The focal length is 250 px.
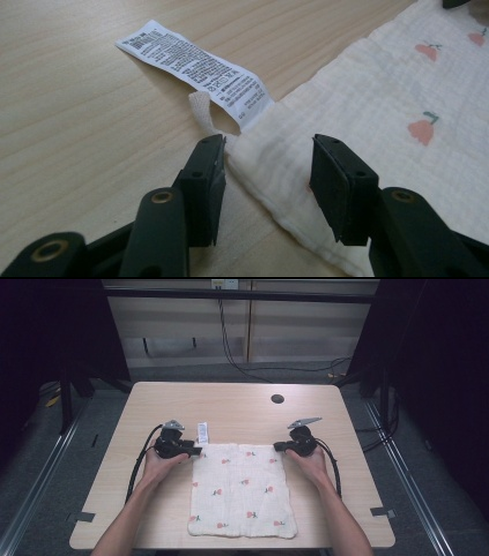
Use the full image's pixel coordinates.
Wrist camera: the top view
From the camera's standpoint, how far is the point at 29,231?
88 mm

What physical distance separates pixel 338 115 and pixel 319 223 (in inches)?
2.50

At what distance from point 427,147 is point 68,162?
18.1 centimetres

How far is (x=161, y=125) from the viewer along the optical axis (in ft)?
0.386

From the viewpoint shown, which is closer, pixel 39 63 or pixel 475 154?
pixel 39 63

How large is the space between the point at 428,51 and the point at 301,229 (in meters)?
0.181

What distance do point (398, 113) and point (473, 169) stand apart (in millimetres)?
49

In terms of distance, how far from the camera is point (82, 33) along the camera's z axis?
0.447 feet

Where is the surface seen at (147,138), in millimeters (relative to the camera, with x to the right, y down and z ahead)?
(-44, 0, 113)

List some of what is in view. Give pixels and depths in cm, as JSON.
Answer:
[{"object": "care label", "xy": [196, 64], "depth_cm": 13.8}]

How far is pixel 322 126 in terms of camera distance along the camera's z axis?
13.5 centimetres

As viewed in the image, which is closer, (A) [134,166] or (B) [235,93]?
(A) [134,166]

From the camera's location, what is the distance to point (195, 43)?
148 millimetres

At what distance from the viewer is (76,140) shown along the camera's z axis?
0.107 metres

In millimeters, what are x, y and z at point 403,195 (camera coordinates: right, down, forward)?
(43, 16, 67)

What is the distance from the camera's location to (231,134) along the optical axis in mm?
122

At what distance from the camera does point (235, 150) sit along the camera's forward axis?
0.112 metres

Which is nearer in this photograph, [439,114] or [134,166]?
[134,166]
